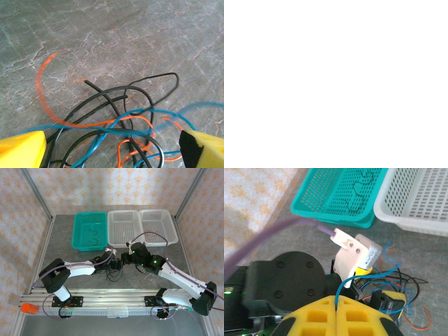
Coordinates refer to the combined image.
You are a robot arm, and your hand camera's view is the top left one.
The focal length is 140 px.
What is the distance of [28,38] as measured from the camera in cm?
12.9

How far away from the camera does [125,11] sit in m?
0.18

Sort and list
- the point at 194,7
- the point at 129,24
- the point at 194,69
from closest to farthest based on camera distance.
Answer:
the point at 129,24 < the point at 194,69 < the point at 194,7

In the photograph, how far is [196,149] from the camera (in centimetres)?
7.6

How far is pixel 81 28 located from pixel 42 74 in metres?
0.06

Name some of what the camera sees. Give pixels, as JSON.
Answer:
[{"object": "cables", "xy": [115, 121]}]

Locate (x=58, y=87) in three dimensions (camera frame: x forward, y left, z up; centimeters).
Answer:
(12.9, 4.8, -0.3)

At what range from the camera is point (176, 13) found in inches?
8.21

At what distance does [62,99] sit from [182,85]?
0.470 ft

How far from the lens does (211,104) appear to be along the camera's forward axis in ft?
0.63

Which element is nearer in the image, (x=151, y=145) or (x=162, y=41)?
(x=151, y=145)

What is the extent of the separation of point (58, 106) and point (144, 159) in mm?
89

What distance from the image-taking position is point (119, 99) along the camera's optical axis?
0.481ft

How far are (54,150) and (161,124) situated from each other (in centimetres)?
10.9

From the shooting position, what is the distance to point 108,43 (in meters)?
0.16

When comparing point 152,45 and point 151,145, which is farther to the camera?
point 152,45

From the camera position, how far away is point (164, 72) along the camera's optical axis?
0.17 meters

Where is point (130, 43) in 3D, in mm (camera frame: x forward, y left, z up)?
(168, -21, 48)
